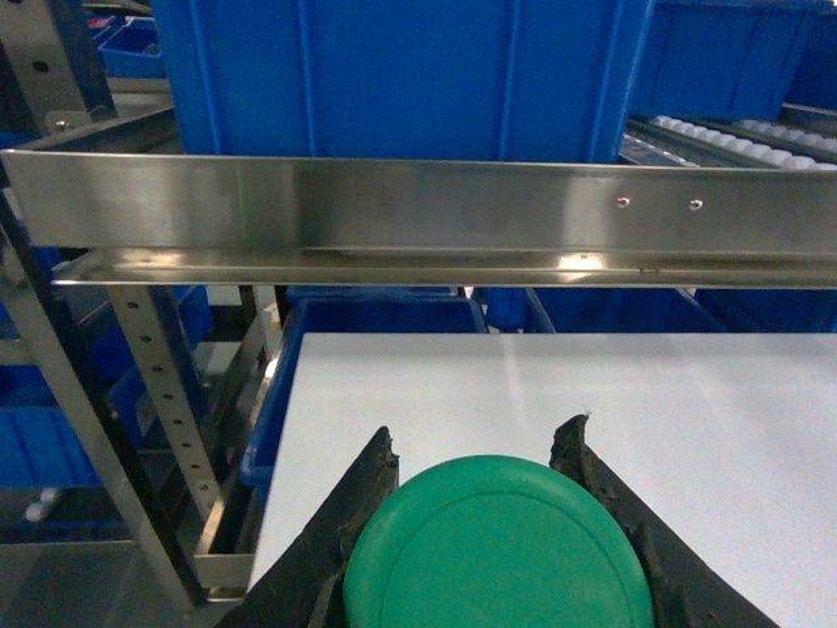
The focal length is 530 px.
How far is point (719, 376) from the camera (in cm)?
49.3
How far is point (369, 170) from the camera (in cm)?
37.5
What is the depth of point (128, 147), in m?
0.46
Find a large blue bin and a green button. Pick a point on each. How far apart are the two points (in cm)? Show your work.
Large blue bin: at (406, 79), depth ≈ 36.8 cm
Green button: at (489, 539), depth ≈ 6.7 cm
Difference across the image ≈ 20.0 cm
Depth difference = 36.8 − 6.7 = 30.1 cm
Distance = √(difference across the image² + depth difference²) = √(20.0² + 30.1²) = 36.1 cm
